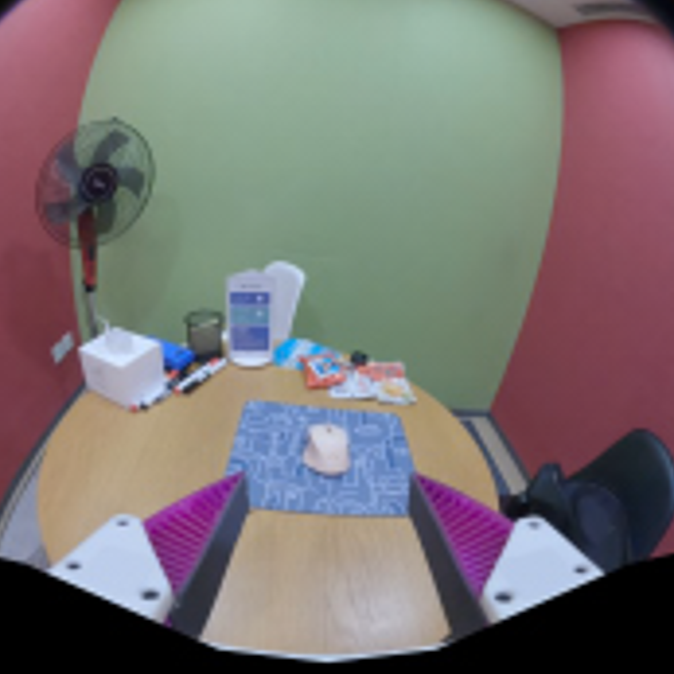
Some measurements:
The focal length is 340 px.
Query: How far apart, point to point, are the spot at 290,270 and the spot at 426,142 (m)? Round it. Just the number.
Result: 0.8
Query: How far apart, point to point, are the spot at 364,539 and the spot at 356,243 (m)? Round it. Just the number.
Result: 1.3
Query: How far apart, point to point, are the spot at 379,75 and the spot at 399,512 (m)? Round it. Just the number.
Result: 1.5
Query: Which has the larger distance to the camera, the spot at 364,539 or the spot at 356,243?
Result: spot at 356,243
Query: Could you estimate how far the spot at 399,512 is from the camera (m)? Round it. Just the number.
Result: 0.4
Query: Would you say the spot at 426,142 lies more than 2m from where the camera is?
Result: no
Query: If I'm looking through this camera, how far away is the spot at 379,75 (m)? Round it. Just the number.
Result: 1.1
